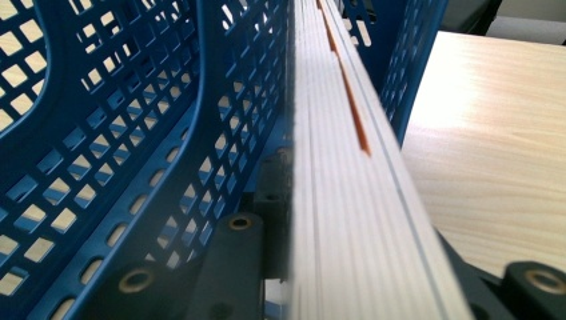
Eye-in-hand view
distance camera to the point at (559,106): 27.0 cm
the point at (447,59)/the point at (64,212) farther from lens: The point at (447,59)
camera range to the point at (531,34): 126.7 cm
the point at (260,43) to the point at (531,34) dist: 162.6 cm
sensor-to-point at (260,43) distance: 17.8 cm
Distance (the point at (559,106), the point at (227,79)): 31.3 cm
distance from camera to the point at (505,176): 22.0 cm
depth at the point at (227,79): 14.7 cm
